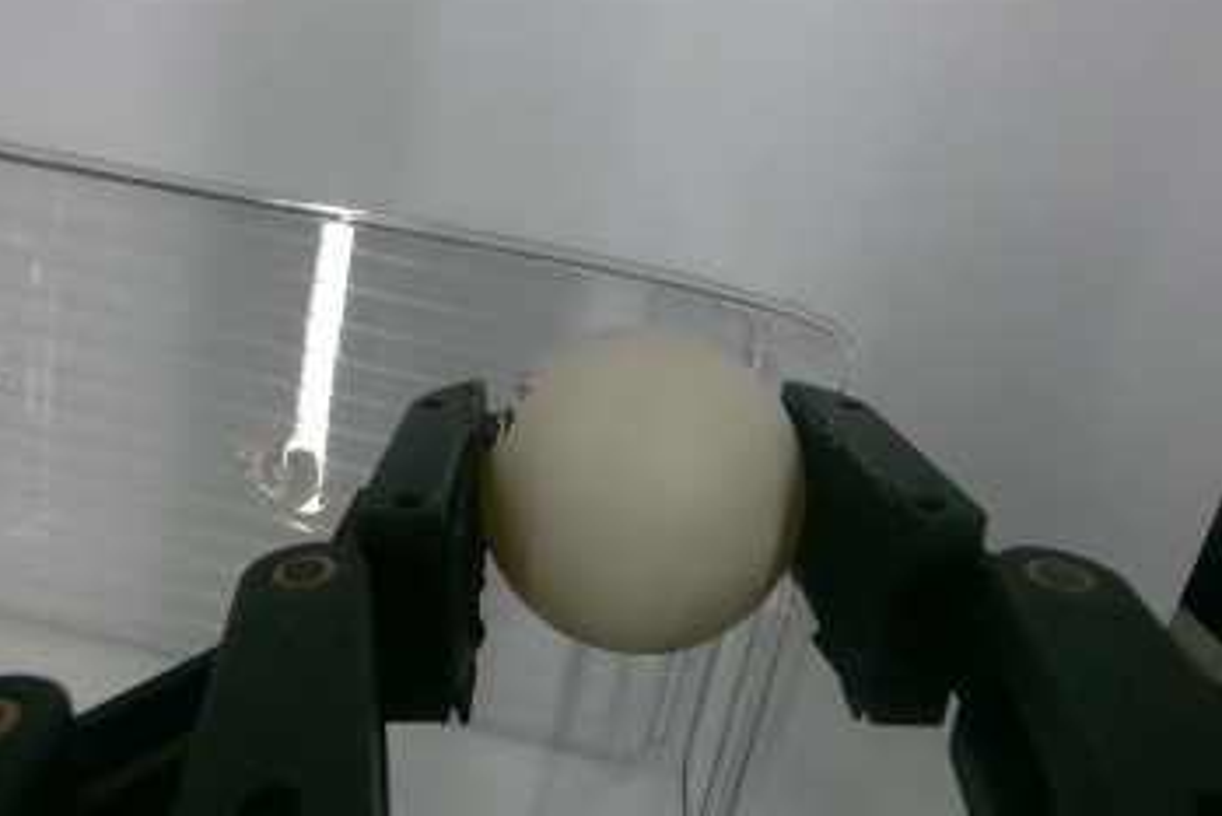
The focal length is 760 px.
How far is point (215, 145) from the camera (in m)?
0.212
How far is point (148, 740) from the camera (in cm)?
5.8
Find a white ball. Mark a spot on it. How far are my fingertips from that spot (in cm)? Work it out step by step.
Where the fingertips would meet: at (632, 446), depth: about 11.4 cm
White ball: at (642, 474), depth: about 7.5 cm
Ahead = object depth - fingertip depth = 7.5 - 11.4 = -3.9 cm
Right of the fingertips: about -0.2 cm
Down from the fingertips: about 0.0 cm
Distance = sqrt(ahead^2 + right^2 + down^2) = sqrt((-3.9)^2 + (-0.2)^2 + 0.0^2) = 3.9 cm
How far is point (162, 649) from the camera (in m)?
0.251
